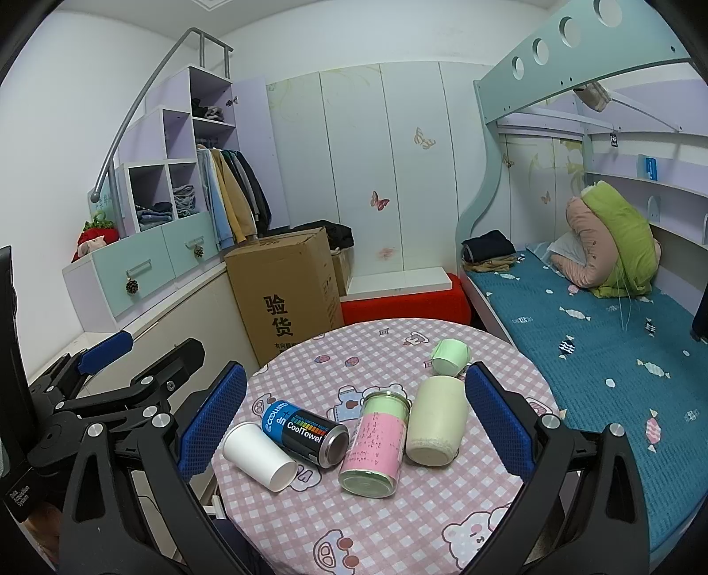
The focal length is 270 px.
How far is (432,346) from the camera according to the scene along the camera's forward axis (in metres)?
0.533

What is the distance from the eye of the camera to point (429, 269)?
1821mm

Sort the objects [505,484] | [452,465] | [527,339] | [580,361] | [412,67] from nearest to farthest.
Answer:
1. [505,484]
2. [452,465]
3. [580,361]
4. [527,339]
5. [412,67]

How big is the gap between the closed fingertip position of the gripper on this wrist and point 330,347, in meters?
0.485

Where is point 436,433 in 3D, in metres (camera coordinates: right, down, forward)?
(0.095, 0.168, 0.273)

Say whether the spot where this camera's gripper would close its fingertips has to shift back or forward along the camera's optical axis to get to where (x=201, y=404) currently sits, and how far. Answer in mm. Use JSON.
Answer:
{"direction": "back", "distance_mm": 52}

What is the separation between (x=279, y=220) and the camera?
69.95 inches

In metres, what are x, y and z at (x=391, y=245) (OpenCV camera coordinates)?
(0.262, -0.287, 1.832)

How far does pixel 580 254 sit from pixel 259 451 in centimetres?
166.6

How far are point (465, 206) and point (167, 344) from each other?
1.822 metres

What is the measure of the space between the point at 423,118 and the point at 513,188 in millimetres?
773

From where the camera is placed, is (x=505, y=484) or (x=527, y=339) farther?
(x=527, y=339)

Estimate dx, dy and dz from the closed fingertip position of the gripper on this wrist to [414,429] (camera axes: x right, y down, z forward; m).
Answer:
(0.073, 0.134, 0.163)

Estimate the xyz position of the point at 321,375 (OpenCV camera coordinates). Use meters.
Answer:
(-0.061, 0.170, 0.511)

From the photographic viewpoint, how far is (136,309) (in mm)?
780

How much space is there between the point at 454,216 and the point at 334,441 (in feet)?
5.599

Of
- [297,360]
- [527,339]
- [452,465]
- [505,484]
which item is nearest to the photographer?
[505,484]

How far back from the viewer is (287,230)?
5.934ft

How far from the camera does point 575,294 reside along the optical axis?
106.9 centimetres

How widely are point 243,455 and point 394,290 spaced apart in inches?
55.40

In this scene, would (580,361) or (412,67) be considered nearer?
(580,361)

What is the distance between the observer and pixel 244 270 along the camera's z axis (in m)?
1.204

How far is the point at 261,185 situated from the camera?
1677 mm

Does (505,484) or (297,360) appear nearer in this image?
(505,484)

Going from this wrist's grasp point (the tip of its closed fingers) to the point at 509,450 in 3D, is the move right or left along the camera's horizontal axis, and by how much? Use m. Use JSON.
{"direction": "right", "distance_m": 0.049}

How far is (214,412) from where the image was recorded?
80 mm

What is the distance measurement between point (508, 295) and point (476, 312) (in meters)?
0.351
